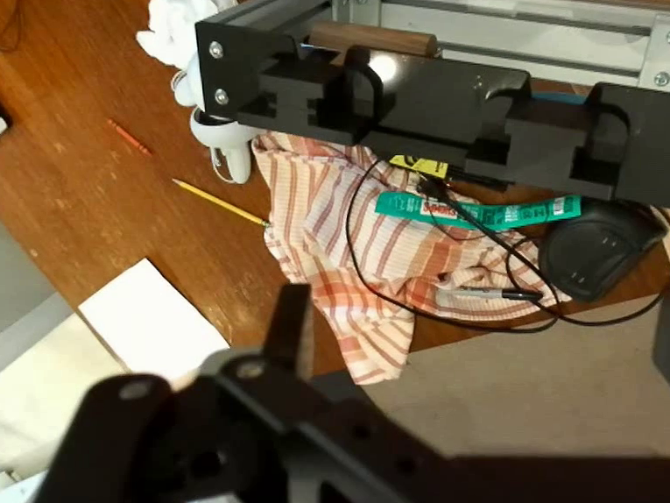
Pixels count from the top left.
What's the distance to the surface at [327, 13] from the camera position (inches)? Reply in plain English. The surface at [327, 13] sits 25.9 in from the camera.
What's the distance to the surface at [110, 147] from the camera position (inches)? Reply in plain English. The surface at [110, 147] sits 40.7 in from the camera.
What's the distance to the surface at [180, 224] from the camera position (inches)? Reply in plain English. The surface at [180, 224] sits 41.7 in from the camera.
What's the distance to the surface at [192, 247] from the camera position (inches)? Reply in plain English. The surface at [192, 247] sits 42.5 in from the camera.
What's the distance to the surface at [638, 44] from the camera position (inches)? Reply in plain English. The surface at [638, 44] sits 23.6 in from the camera.
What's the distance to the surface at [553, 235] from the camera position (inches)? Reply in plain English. The surface at [553, 235] sits 29.5 in from the camera.
